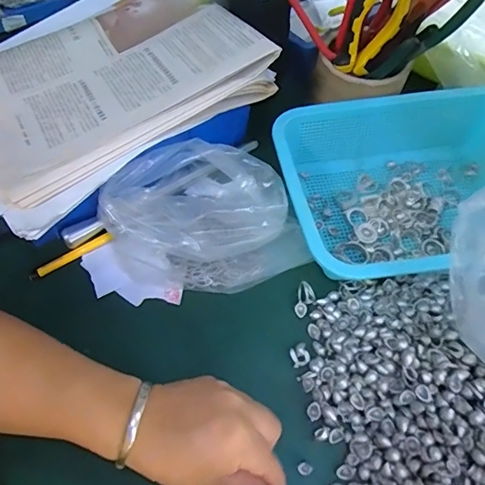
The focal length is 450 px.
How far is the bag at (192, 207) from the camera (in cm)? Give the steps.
Edge pixels: (115, 254), (284, 186)
Real size: about 17.8 cm
Size in the image = sqrt((284 - 115)^2 + (254 - 186)^2) = 182 px
Distance = focal length * real size / size in the image = 450 * 17.8 / 182 = 44.0 cm
